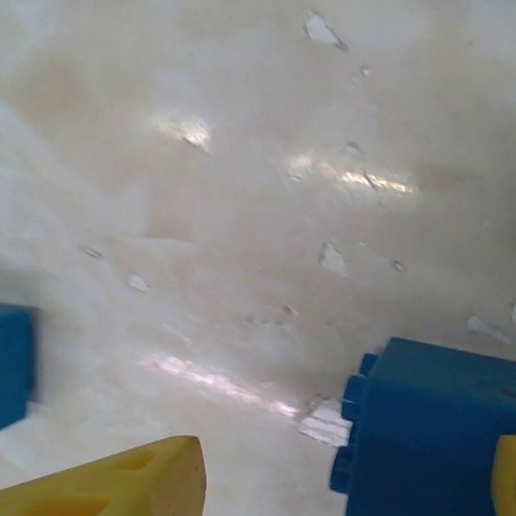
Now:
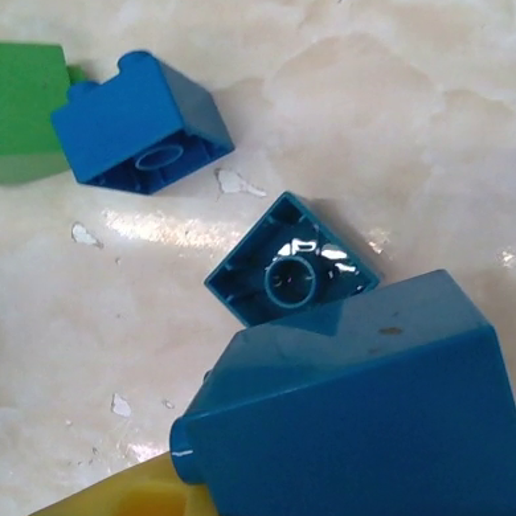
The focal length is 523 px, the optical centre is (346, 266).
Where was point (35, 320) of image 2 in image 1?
[234, 136]
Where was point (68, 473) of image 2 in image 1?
[247, 331]
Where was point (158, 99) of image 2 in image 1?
out of view
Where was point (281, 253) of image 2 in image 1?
moved
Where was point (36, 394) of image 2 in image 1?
[221, 230]
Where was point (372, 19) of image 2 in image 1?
out of view
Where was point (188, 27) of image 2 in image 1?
out of view
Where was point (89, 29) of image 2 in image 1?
out of view
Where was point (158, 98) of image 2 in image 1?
out of view
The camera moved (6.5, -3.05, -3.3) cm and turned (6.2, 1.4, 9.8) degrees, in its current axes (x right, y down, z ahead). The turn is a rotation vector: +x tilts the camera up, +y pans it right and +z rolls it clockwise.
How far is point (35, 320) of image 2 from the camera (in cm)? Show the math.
In image 1: (234, 136)
Lens distortion: small
Without the rotation = (234, 136) rotated by (-6.2, -1.4, -9.8) degrees = (207, 215)
Disparity in x = 207 - 35 = 172 px
Pixels from centre = 207 - 346 = -139 px
Depth = (focal length × move right - pixels from centre × move ahead) / disparity = (523 × 6.5 - (-139) × (-3.3)) / 172 = (3399.5 - 458.7) / 172 = 2940.8 / 172 = 17.1 cm
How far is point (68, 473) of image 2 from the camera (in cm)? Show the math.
In image 1: (247, 331)
Lens distortion: small
Without the rotation = (247, 331) rotated by (-6.2, -1.4, -9.8) degrees = (249, 407)
Disparity in x = 249 - 68 = 181 px
Pixels from centre = 249 - 346 = -97 px
Depth = (focal length × move right - pixels from centre × move ahead) / disparity = (523 × 6.5 - (-97) × (-3.3)) / 181 = (3399.5 - 320.1) / 181 = 3079.4 / 181 = 17.0 cm
